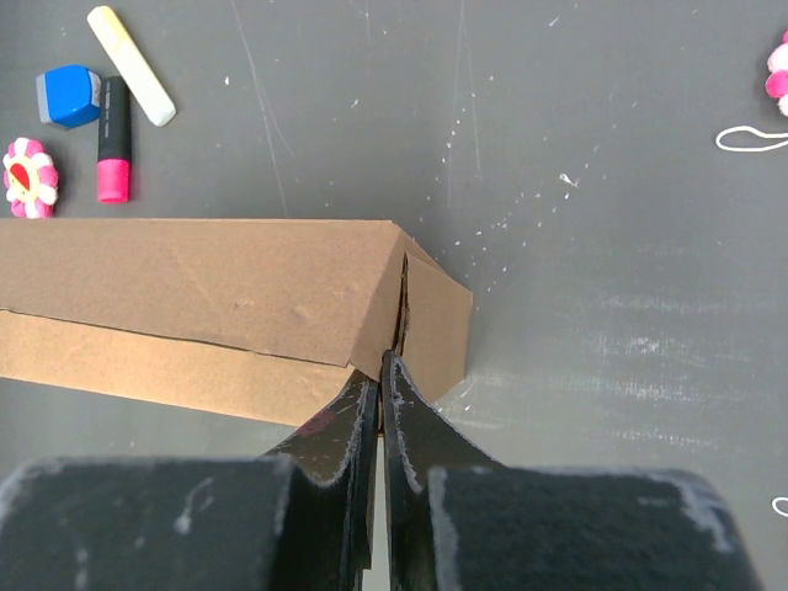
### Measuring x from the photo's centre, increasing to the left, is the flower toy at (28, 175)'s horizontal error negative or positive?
Positive.

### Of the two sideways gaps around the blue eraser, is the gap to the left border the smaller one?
Yes.

